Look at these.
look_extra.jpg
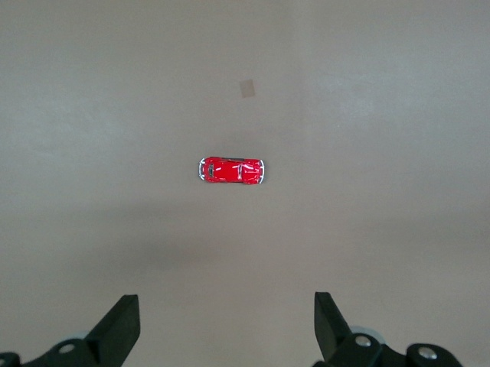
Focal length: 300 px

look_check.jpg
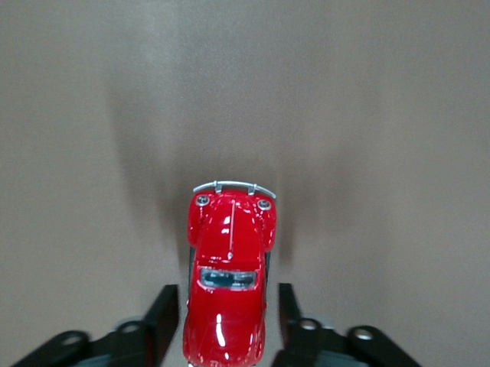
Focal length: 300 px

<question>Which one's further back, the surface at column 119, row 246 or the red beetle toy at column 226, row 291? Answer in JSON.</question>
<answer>{"value": "surface at column 119, row 246"}</answer>
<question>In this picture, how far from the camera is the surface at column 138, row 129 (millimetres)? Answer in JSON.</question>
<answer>{"value_mm": 160}</answer>
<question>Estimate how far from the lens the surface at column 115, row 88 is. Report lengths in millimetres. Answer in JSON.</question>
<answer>{"value_mm": 156}</answer>
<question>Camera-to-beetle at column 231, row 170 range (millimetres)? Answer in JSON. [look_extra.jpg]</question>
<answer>{"value_mm": 507}</answer>
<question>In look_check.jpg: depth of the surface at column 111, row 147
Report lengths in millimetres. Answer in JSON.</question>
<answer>{"value_mm": 162}</answer>
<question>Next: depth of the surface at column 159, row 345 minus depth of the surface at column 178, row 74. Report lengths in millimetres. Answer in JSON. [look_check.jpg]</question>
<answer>{"value_mm": -26}</answer>
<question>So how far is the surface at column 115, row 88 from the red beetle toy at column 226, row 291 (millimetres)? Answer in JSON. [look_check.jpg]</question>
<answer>{"value_mm": 119}</answer>
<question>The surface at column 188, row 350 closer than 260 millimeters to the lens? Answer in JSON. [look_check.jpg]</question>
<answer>{"value": true}</answer>
